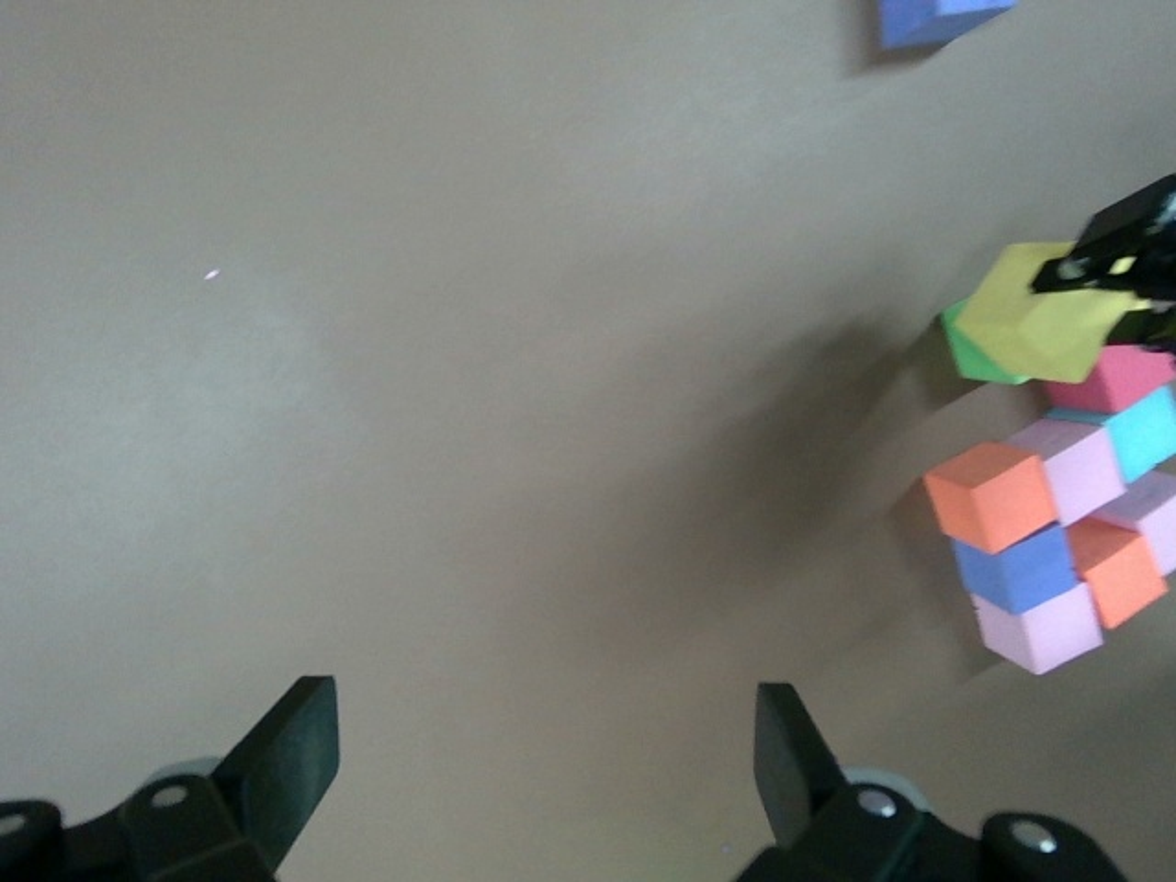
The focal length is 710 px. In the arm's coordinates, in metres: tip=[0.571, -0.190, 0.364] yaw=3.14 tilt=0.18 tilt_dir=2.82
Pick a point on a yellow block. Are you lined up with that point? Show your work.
Yellow block: at (1039, 335)
Where the gripper would land: (493, 463)
Gap right in the picture: about 0.344 m
Gap up in the picture: about 0.086 m
Picture right, in the arm's axes = (cos(yaw), sin(yaw)) = (cos(3.14), sin(3.14)) = (-1.000, 0.002)
Picture up, in the arm's axes = (-sin(yaw), cos(yaw)) = (-0.002, -1.000)
Move = gap right * picture right + gap up * picture up = 0.344 * (-1.000, 0.002) + 0.086 * (-0.002, -1.000) = (-0.344, -0.085) m
New position = tip + move = (0.571, -0.190) + (-0.344, -0.085) = (0.227, -0.275) m
Distance to move = sqrt((-0.344)^2 + (-0.085)^2) = 0.354 m
Lined up (within 0.02 m)? 0.354 >= 0.02, so no
